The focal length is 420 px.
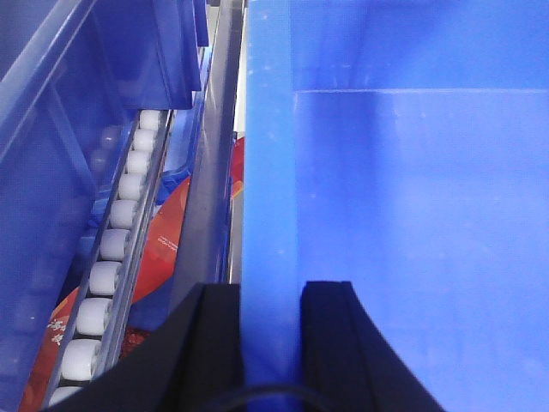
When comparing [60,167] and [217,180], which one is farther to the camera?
[217,180]

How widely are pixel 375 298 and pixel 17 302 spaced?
0.790 feet

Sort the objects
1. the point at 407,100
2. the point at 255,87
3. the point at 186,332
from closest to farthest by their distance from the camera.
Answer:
the point at 186,332 → the point at 255,87 → the point at 407,100

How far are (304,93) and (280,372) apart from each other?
0.891 ft

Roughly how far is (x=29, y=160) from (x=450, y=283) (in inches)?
11.04

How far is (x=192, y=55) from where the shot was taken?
47.8cm

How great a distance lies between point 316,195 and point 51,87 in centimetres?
19.5

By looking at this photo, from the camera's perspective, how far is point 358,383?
0.073 m

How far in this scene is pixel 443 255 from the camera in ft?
0.889

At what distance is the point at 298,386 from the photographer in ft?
0.272

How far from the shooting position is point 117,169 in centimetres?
46.7

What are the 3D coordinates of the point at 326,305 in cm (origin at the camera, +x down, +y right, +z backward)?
(2.6, 1.4, -9.6)

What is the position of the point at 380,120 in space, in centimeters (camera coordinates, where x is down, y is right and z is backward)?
(-5.1, 8.6, -31.3)

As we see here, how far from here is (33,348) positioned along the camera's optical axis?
319 millimetres

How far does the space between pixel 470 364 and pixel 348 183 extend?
13.1 centimetres

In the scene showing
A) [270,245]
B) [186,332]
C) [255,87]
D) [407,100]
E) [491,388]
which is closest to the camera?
[186,332]

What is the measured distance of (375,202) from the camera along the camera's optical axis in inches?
11.51

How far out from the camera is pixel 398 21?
28.9 cm

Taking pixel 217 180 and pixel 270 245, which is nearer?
pixel 270 245

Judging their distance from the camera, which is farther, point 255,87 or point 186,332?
point 255,87

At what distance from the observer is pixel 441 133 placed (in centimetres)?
30.5

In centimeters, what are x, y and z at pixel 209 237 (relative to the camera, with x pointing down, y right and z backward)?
(4.4, -5.0, -38.7)
